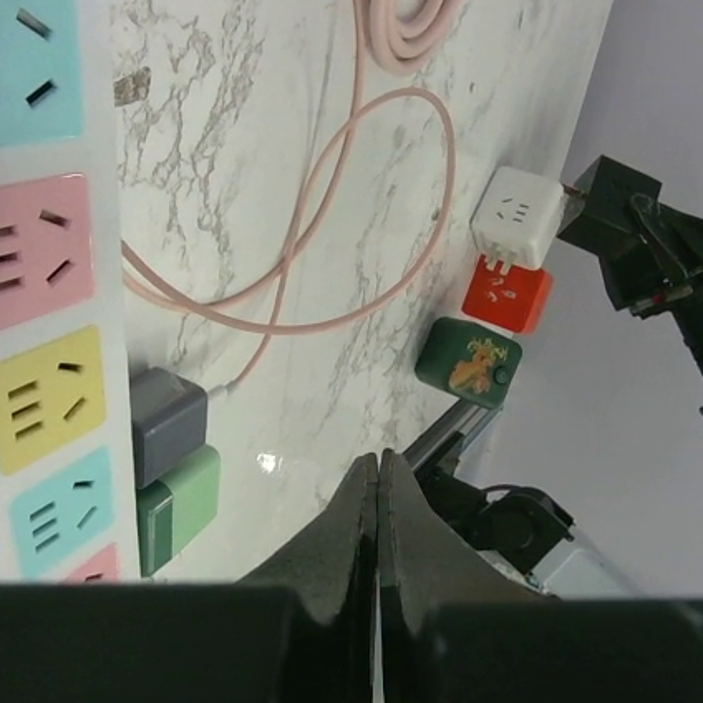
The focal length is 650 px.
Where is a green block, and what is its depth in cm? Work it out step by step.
Position in the image: (468, 360)
Opposite edges: (427, 343), (512, 379)
Span in the image = √((512 − 427)² + (379 − 343)²) = 92 px
Real span ≈ 7.3 cm
Distance = focal length × real span ÷ span in the image = 650 × 7.3 ÷ 92 = 51.6 cm
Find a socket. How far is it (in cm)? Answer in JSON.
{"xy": [45, 393], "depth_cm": 17.1}
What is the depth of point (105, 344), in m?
0.184
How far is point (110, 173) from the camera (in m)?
0.163
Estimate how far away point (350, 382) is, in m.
0.427
